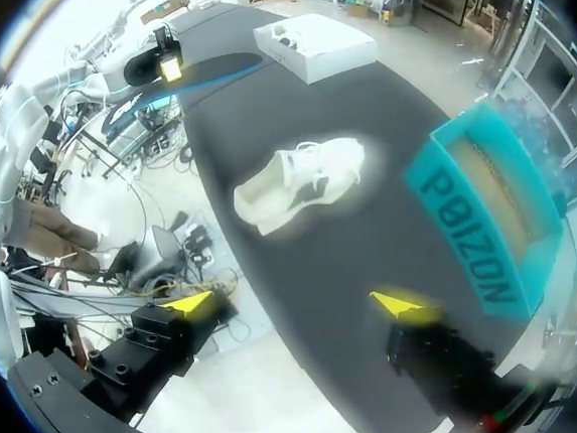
Input: does the surface at [158, 186] sit closer to the lens than the surface at [192, 386] does
(Y/N)
Output: N.
Input: Where along the depth axis is the surface at [380, 61], counting from the camera? No need to be exact. Write numbers in words.
Output: Fifty-six centimetres.
Input: How far off is the surface at [200, 273] from whoever took this picture? No need to be exact. Write numbers in words.
Output: One hundred ten centimetres.
